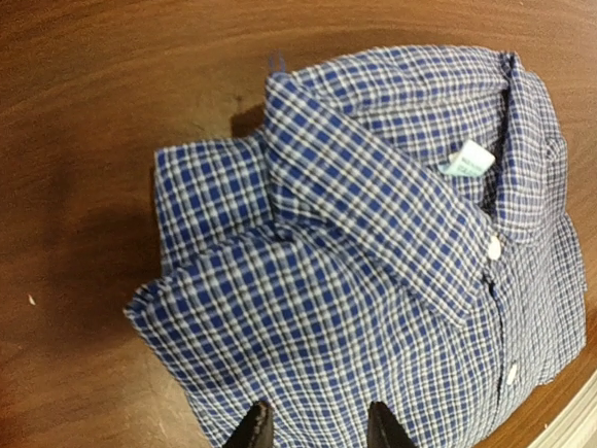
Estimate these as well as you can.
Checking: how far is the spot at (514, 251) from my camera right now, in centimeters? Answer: 15.6 cm
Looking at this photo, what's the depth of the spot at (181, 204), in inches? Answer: 4.6 in
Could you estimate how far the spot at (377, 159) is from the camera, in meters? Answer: 0.121 m
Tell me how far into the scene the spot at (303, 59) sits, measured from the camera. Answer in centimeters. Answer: 15.7 cm
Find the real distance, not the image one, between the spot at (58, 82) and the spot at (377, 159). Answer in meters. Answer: 0.141 m
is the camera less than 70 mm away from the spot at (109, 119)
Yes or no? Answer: no
